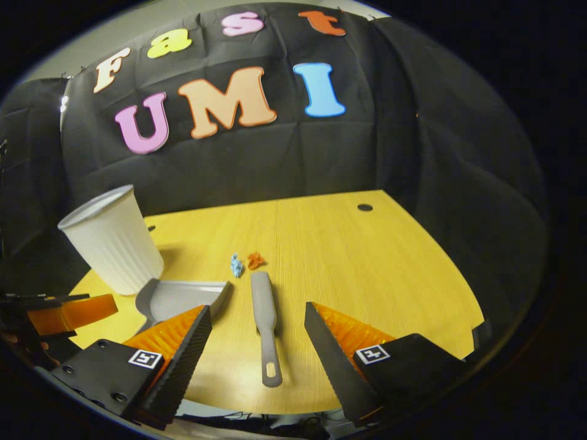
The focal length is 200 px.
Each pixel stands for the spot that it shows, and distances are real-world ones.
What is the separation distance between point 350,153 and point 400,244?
1.284 ft

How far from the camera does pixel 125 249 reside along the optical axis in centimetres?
26.7

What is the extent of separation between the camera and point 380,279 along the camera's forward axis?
331mm

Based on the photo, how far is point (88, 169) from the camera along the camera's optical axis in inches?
19.62

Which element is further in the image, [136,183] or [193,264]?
[136,183]

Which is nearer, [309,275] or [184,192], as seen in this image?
[309,275]

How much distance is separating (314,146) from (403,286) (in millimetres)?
522

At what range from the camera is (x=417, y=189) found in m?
0.748

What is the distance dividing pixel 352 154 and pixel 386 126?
19.4cm

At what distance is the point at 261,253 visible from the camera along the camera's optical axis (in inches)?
16.72

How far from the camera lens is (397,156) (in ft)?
2.172

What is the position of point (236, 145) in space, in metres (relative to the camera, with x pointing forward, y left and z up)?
(0.592, 0.168, 0.277)

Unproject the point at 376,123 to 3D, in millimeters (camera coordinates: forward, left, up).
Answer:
(590, -310, 382)

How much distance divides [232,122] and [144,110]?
330 mm

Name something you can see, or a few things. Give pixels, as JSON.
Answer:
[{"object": "broom", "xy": [265, 321]}]

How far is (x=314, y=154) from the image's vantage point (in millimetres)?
638

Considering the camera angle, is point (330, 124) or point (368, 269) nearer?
point (368, 269)

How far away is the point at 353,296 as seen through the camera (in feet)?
0.996
